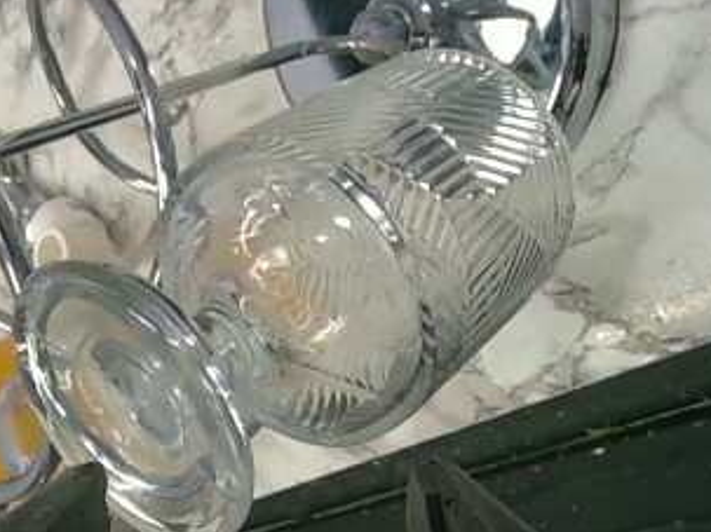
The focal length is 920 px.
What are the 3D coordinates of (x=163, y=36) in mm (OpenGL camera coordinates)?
(-96, 113, -465)

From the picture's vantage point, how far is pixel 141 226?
53.4 cm

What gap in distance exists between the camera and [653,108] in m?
0.33

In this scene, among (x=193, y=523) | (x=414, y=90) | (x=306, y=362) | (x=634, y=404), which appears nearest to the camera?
(x=193, y=523)

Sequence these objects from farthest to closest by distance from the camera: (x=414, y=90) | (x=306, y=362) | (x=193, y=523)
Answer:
(x=414, y=90)
(x=306, y=362)
(x=193, y=523)

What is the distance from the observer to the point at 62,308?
0.16 meters

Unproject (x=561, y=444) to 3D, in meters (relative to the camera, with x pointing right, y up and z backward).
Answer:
(0.093, -0.081, -0.417)

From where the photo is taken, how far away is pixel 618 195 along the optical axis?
350mm

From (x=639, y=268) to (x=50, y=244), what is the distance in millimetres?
323

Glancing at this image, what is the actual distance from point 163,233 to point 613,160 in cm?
20.4

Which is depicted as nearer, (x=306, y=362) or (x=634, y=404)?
(x=306, y=362)

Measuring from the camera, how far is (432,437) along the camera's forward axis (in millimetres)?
456

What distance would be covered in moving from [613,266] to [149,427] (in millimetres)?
246

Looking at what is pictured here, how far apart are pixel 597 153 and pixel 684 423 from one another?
0.374 ft

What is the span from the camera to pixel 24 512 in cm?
11.3

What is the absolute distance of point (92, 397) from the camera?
0.536 ft

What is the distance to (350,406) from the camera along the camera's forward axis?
18.4 centimetres

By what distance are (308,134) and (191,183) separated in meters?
0.03

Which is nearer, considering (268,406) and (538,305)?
(268,406)

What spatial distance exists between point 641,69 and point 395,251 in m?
0.19

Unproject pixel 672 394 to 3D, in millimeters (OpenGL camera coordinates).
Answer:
(126, -52, -371)

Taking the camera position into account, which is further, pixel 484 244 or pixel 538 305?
pixel 538 305

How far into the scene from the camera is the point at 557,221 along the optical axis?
0.715 ft
